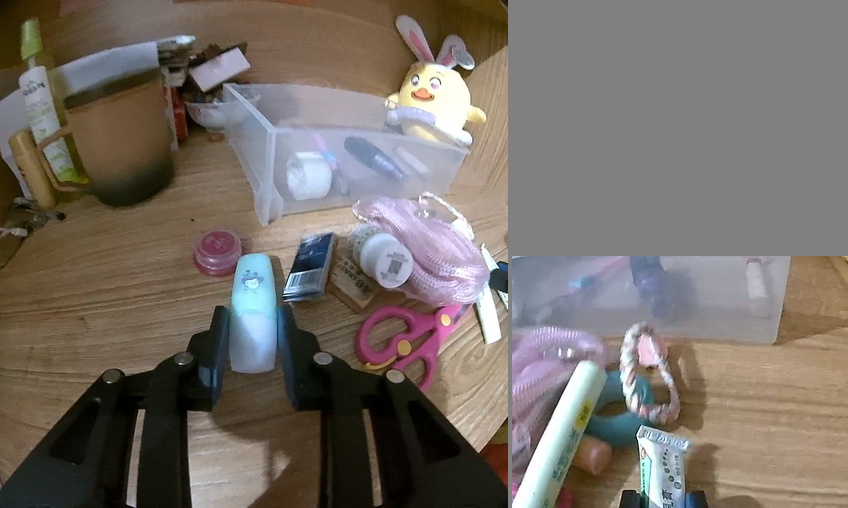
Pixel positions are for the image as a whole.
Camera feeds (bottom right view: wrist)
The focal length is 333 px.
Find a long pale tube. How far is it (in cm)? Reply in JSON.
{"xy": [546, 473], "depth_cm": 12.6}
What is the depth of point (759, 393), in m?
0.176
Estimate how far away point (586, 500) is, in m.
0.144
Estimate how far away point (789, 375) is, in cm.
18.2
